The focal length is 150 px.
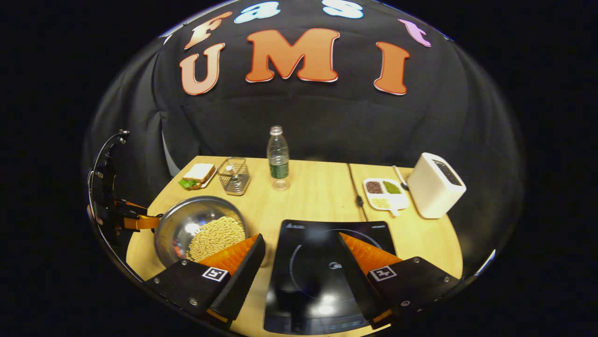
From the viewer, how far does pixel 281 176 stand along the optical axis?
420 millimetres

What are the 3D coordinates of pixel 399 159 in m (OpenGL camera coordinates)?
(0.486, 0.070, -0.614)

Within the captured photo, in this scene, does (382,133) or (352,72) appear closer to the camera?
(352,72)

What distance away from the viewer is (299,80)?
42.5 centimetres

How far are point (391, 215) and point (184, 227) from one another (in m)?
0.559

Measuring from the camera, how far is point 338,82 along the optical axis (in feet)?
1.340

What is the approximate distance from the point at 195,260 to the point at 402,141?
2.761 ft

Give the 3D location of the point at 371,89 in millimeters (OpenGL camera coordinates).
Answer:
(249, 325, -400)

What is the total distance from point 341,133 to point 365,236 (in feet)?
1.468

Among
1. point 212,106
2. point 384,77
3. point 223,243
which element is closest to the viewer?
point 223,243

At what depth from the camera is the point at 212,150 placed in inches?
28.49

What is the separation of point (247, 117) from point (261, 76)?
0.675 feet

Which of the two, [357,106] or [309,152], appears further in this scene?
[309,152]

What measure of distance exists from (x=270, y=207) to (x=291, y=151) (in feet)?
1.187

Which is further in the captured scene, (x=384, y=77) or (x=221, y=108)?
(x=221, y=108)

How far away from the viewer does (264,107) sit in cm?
52.0

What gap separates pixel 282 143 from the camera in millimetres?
371

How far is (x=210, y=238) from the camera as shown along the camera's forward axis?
0.263 meters

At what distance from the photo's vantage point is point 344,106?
1.560 ft

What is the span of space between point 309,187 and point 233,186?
0.773 feet

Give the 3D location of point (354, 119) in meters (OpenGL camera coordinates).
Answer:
(0.205, 0.227, -0.507)

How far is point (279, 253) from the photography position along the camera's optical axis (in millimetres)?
249

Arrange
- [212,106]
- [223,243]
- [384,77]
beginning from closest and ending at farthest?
[223,243] → [384,77] → [212,106]
